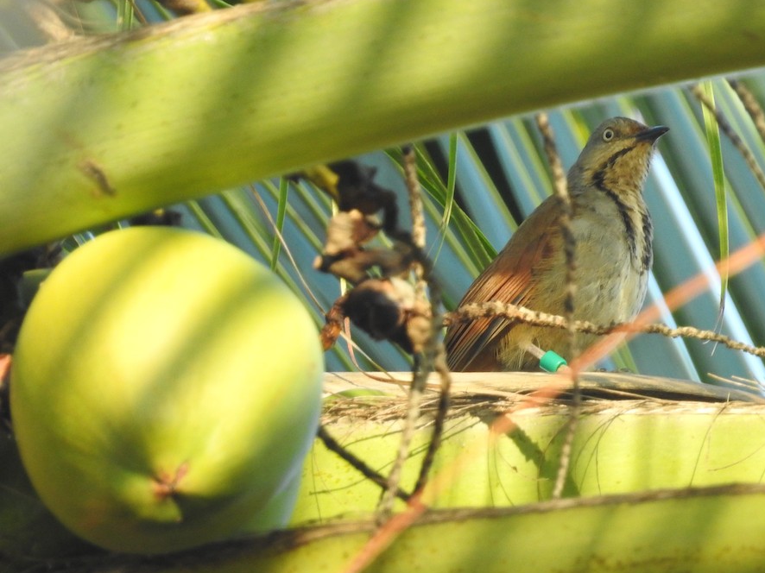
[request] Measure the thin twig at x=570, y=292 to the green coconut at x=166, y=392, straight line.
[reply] Approximately 0.23 meters.
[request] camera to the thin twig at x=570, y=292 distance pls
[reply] Approximately 1.03 meters.
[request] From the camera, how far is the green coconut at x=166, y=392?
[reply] Approximately 1.00 meters.
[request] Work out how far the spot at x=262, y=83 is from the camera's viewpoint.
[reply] Approximately 1.05 meters.
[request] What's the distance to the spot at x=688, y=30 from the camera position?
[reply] Approximately 1.04 meters.
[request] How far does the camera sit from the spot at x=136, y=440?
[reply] Approximately 1.00 meters.
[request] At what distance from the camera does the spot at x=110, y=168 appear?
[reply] Approximately 1.05 meters.
